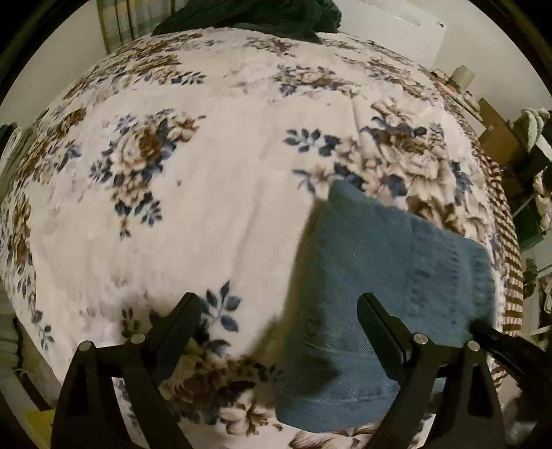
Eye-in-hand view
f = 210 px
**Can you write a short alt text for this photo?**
A black robot gripper reaches over a bed with a floral cover and a piece of clothing lying on it.

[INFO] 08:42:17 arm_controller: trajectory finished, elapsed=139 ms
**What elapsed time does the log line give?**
139 ms

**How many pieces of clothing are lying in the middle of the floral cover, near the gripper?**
There is one piece of clothing there.

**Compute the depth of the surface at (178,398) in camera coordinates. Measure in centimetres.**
roughly 15.5 cm

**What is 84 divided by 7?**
84 divided by 7 is 12.

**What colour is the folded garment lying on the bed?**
The garment is a greyish blue.

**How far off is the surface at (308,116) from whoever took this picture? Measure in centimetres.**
roughly 30.6 cm

